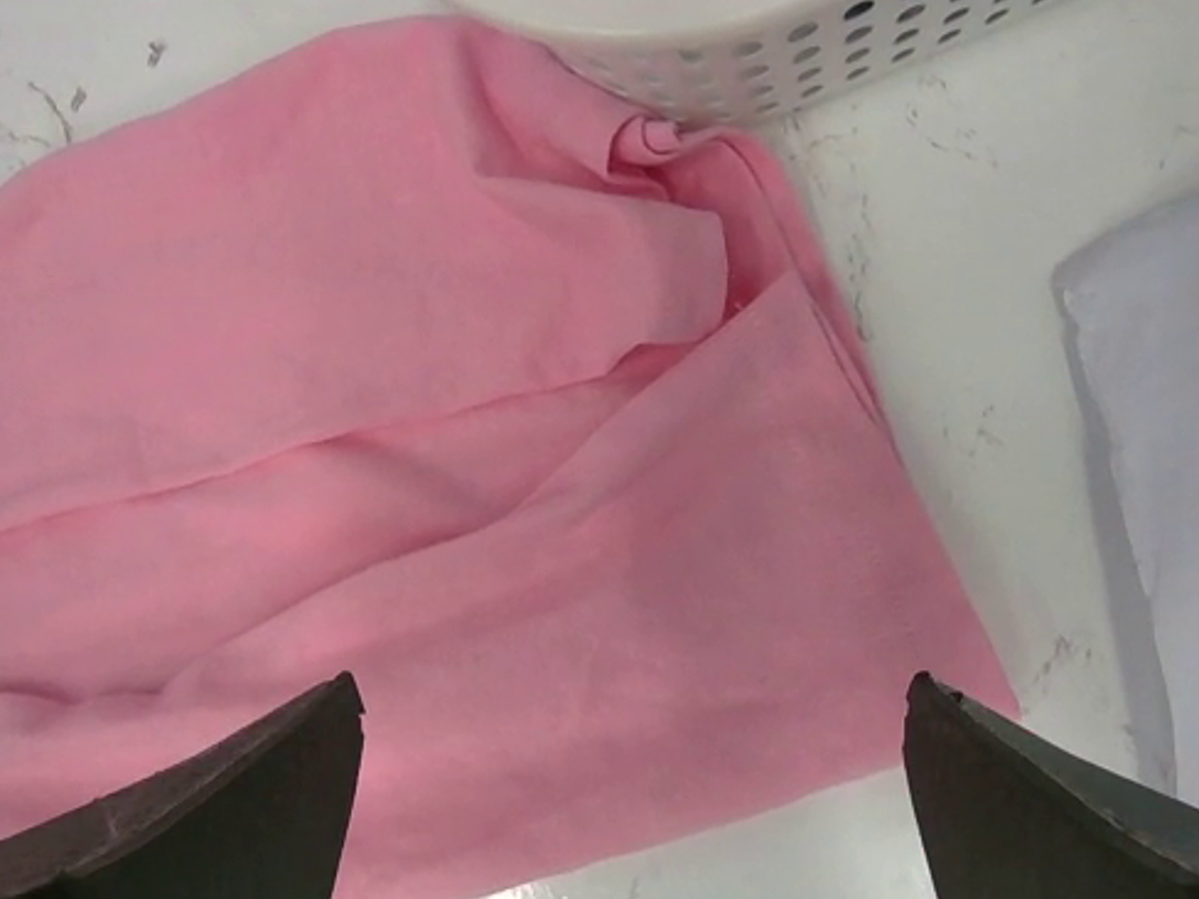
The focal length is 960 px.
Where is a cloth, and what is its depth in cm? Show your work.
Pixel: (409, 369)
Edges: (223, 88), (467, 894)
Apparent span = sqrt((467 - 223)^2 + (894 - 88)^2) = 842 px
Real span ≈ 23.6 cm
Distance = focal length * real span / apparent span = 960 * 23.6 / 842 = 26.9 cm
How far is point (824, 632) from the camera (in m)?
0.236
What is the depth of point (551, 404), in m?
0.254
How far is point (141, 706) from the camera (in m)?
0.266
